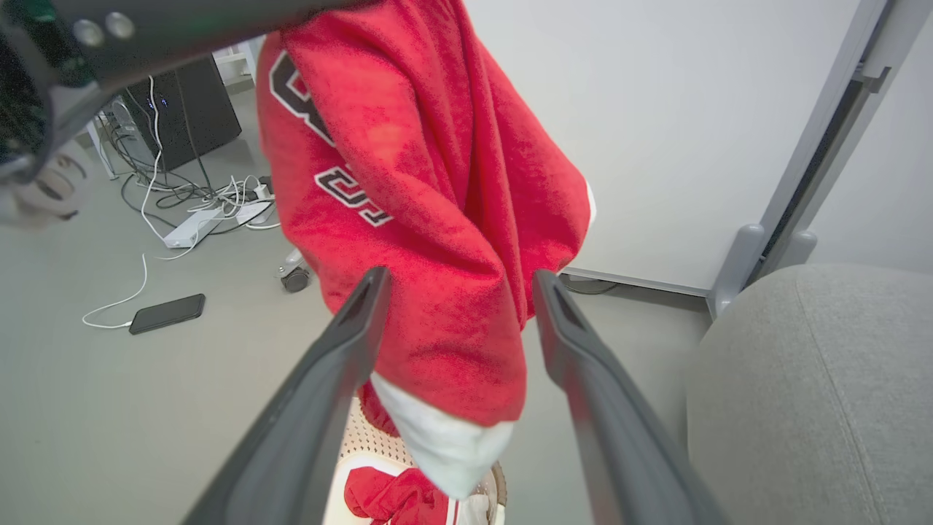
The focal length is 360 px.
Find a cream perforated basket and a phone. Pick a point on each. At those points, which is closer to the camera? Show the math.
Cream perforated basket: at (370, 449), depth ≈ 53.7 cm
Phone: at (176, 310), depth ≈ 85.0 cm
Comparison: 53.7 < 85.0
Closer to the camera: cream perforated basket
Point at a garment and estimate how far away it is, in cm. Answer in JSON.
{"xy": [432, 188], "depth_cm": 10.6}
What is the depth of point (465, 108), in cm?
11.0
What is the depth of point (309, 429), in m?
0.061
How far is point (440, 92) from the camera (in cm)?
10.3
